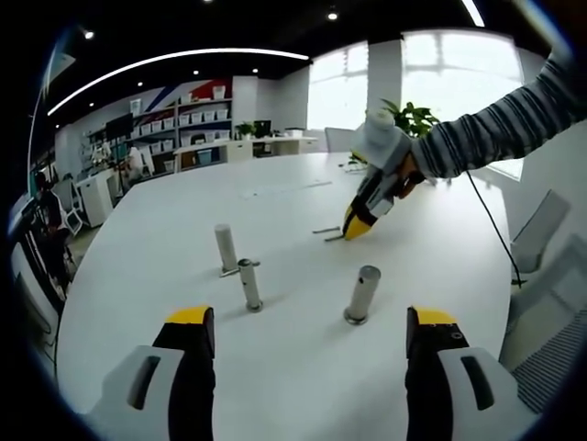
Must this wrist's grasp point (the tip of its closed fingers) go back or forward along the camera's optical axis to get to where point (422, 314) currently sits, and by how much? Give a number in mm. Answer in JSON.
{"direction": "back", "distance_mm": 26}

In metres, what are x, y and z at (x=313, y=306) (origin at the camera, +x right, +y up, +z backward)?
(0.008, -0.087, -0.197)

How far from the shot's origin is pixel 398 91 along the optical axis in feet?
6.823

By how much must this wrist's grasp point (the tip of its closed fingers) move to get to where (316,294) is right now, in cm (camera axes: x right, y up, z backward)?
(0.9, -2.1, -9.8)

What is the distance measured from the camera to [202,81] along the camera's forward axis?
141.03 inches

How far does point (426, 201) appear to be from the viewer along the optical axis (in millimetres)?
518

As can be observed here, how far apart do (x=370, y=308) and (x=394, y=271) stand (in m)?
0.080

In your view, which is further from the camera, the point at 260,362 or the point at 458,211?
the point at 458,211

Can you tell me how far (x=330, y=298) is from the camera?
0.209 metres

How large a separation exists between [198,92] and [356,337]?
19.018ft

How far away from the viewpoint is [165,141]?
357.5cm

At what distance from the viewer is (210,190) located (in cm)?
53.9

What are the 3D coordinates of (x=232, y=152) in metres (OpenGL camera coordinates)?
(-1.063, 1.048, -2.553)

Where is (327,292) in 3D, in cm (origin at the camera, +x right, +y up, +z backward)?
(2.6, -7.8, -21.6)

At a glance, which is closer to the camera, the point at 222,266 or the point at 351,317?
the point at 351,317

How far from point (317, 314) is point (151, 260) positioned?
0.269 m

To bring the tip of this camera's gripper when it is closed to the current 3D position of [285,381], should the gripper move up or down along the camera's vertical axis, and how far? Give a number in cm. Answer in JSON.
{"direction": "down", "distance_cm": 7.0}

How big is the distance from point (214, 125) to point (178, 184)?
4.624 metres

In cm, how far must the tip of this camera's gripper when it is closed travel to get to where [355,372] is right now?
8.0

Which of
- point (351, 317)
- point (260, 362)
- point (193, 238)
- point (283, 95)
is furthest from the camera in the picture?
point (283, 95)

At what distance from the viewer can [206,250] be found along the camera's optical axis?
0.909 ft

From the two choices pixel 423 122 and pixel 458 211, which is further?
pixel 423 122

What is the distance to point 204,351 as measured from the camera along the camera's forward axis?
0.067 m

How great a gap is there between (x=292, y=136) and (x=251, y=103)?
7.133ft

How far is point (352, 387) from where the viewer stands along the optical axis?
0.116m

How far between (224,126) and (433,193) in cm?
510.4

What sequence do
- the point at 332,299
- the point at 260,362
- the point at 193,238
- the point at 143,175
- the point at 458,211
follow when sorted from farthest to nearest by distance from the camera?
the point at 143,175, the point at 458,211, the point at 193,238, the point at 332,299, the point at 260,362
